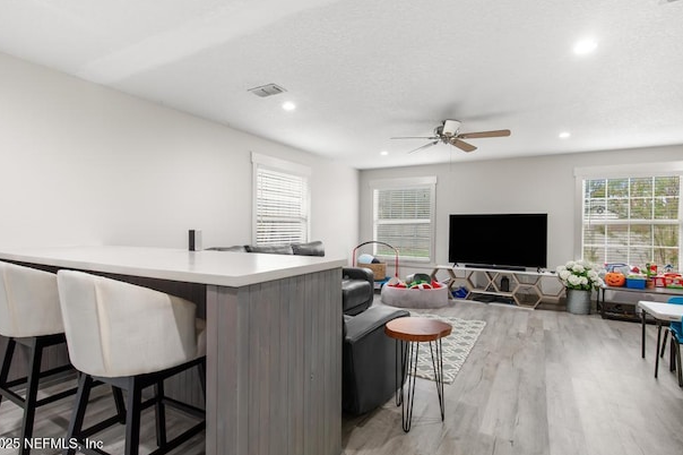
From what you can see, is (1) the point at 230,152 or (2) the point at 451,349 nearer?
(2) the point at 451,349

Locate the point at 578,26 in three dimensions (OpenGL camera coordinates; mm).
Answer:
(1408, 1194, -2174)

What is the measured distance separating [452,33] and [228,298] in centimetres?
208

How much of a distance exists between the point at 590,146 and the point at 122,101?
590 cm

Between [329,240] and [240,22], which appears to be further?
[329,240]

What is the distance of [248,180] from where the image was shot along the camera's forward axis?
15.5 ft

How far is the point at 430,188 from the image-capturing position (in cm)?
685

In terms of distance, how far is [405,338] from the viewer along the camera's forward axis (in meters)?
2.10

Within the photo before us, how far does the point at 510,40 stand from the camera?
7.71 feet

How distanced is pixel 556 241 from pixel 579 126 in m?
2.24

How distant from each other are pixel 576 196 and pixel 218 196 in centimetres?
530

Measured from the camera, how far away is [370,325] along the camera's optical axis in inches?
90.0

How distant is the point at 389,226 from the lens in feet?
24.1

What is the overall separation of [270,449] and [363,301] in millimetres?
3170

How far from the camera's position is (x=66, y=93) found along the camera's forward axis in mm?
2908

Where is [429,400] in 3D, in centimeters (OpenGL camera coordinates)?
(61, -121, -258)

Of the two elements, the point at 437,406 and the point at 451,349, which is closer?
the point at 437,406

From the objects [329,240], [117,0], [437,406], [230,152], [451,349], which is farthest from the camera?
[329,240]

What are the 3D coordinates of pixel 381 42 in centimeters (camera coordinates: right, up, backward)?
(27, 122, -241)

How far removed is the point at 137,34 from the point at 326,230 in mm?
4366

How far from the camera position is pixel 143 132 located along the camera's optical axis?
3.50 meters

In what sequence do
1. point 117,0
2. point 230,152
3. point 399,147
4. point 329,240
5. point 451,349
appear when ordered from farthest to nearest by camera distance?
point 329,240 > point 399,147 > point 230,152 > point 451,349 > point 117,0

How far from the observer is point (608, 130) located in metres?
4.43
